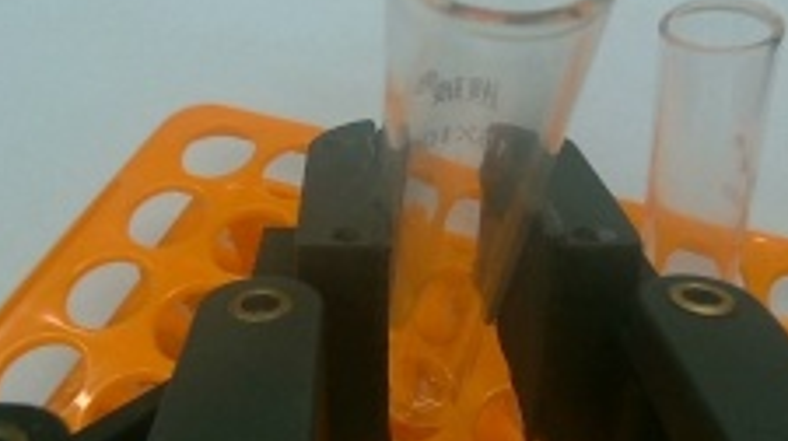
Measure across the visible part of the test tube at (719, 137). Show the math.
Real size ≈ 1.4 cm
Opposite edges: (657, 128), (758, 144)
Apparent size = √((758 - 657)² + (144 - 128)²) = 102 px
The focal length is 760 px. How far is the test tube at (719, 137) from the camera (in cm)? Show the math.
Distance from the camera = focal length · real size / apparent size = 760 · 1.4 / 102 = 10.4 cm
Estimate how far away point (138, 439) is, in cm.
7.1
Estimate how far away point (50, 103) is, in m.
0.280
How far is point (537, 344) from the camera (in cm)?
8.3
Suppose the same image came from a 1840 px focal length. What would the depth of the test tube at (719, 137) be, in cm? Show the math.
Distance from the camera = focal length · real size / apparent size = 1840 · 1.4 / 102 = 25.3 cm
